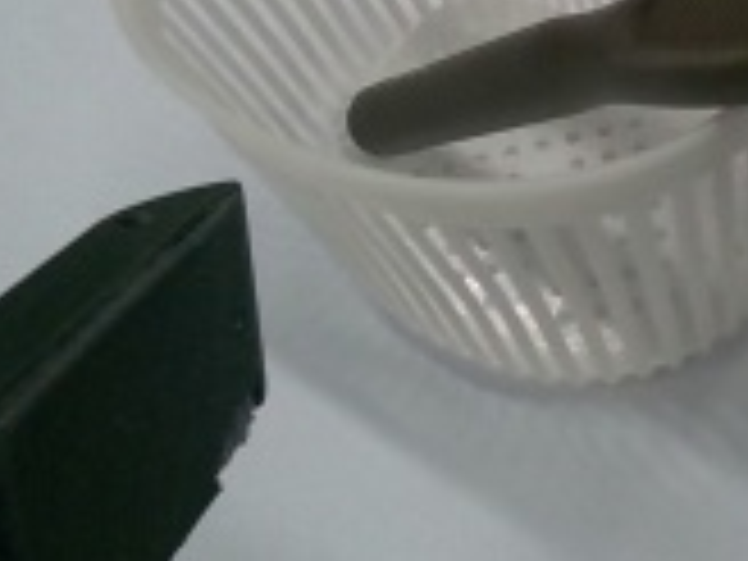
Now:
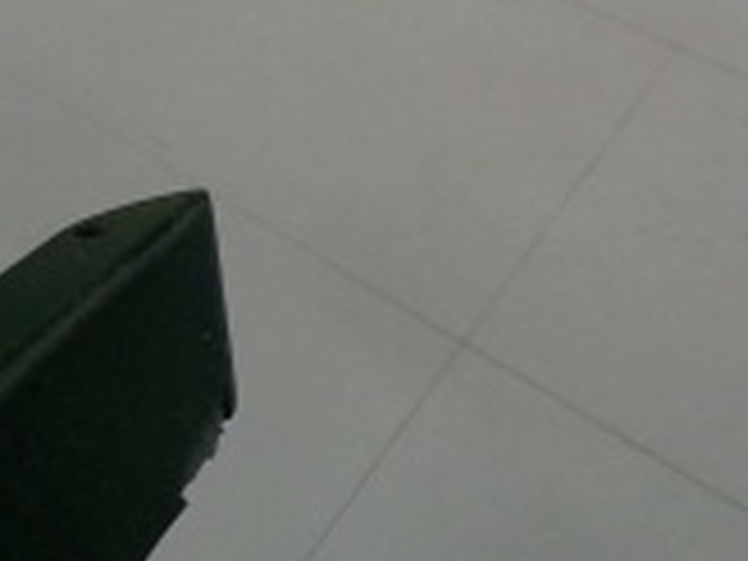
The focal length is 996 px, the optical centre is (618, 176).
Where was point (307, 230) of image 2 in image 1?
out of view
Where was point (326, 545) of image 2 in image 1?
out of view
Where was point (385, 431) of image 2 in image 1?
out of view
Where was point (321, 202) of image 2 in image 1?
out of view
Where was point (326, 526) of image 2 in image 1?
out of view
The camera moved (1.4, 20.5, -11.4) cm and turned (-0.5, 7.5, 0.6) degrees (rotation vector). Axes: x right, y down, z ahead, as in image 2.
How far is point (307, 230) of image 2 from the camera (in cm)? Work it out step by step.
In image 1: out of view, so can't triangulate
Estimated depth ≈ 23.3 cm
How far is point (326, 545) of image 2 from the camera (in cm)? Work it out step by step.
In image 1: out of view, so can't triangulate
Estimated depth ≈ 19.6 cm
